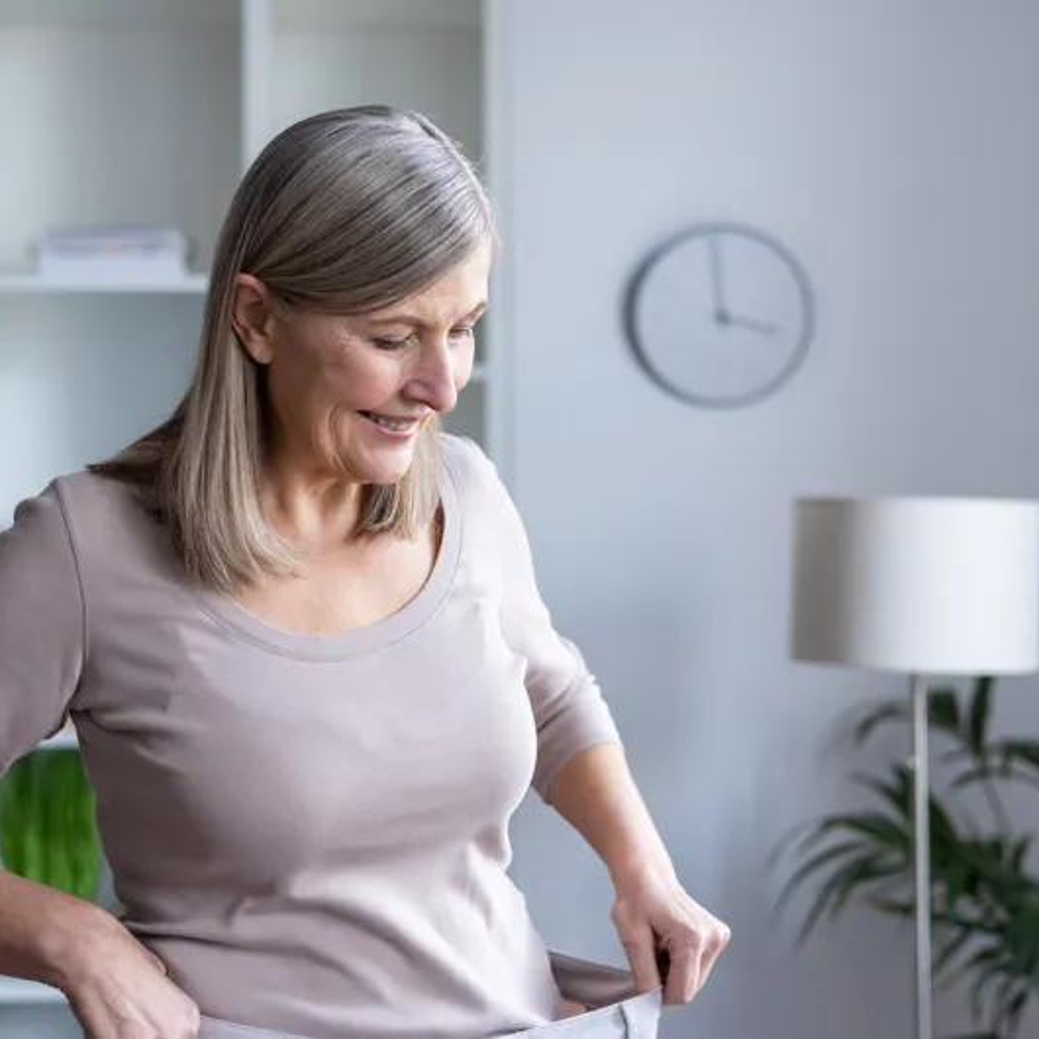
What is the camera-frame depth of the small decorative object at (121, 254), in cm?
323.4
